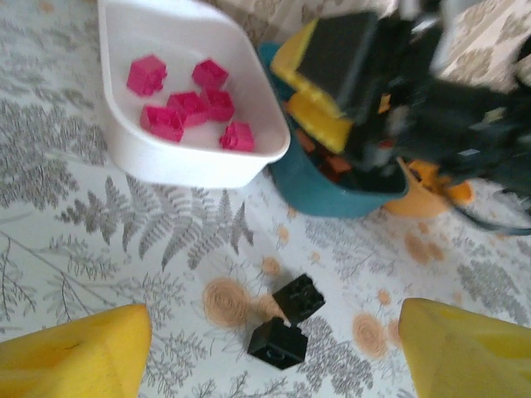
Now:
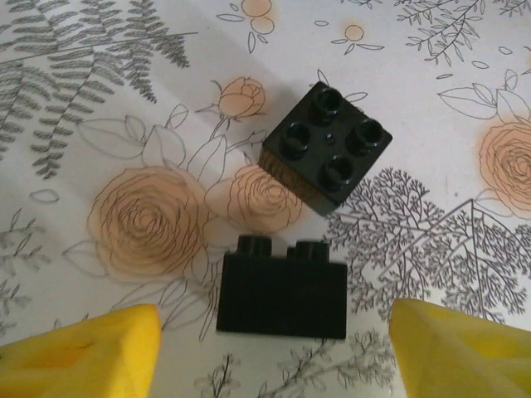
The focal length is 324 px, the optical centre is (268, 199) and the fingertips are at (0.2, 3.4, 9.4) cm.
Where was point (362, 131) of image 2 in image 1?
[317, 296]
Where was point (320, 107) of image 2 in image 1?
[305, 282]
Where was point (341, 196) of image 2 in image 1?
[305, 316]
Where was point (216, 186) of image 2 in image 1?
[254, 298]
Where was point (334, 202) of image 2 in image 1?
[299, 319]
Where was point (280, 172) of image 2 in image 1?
[283, 300]
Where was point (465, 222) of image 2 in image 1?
[344, 350]
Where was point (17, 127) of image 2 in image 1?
[184, 243]
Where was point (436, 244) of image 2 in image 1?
[332, 355]
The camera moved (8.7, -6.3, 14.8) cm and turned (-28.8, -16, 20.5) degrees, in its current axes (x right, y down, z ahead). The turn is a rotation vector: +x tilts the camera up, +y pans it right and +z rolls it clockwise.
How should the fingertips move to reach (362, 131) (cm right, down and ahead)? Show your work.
Same point in image 1: (317, 296)
Lens distortion: small
Without the rotation = (317, 296) rotated by (28.8, 16, -20.5) degrees = (420, 90)
Disparity in x = 420 − 362 = 58 px
Pixels from centre = 420 − 268 = 152 px
Depth = (focal length × move right − pixels from centre × move ahead) ÷ disparity = (324 × 8.7 − 152 × 14.8) ÷ 58 = (2818.8 − 2249.6) ÷ 58 = 569.2 ÷ 58 = 9.8 cm
Right of the camera = (x − centre x) × depth ÷ focal length = (362 − 268) × 9.8 ÷ 324 = 2.8 cm
Down from the camera = (y − centre y) × depth ÷ focal length = (131 − 199) × 9.8 ÷ 324 = -2.1 cm
Offset = (right, down, depth) − fingertips = (2.8, -2.1, 9.8) − (0.2, 3.4, 9.4) = (2.6, -5.5, 0.4) cm
Between the fingers? no
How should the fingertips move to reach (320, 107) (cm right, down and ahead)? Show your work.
Same point in image 1: (305, 282)
Lens distortion: small
Without the rotation = (305, 282) rotated by (28.8, 16, -20.5) degrees = (402, 80)
Disparity in x = 402 − 320 = 82 px
Pixels from centre = 402 − 268 = 134 px
Depth = (focal length × move right − pixels from centre × move ahead) ÷ disparity = (324 × 8.7 − 134 × 14.8) ÷ 82 = (2818.8 − 1983.2) ÷ 82 = 835.6 ÷ 82 = 10.2 cm
Right of the camera = (x − centre x) × depth ÷ focal length = (320 − 268) × 10.2 ÷ 324 = 1.6 cm
Down from the camera = (y − centre y) × depth ÷ focal length = (107 − 199) × 10.2 ÷ 324 = -2.9 cm
Offset = (right, down, depth) − fingertips = (1.6, -2.9, 10.2) − (0.2, 3.4, 9.4) = (1.4, -6.3, 0.8) cm
Between the fingers? no
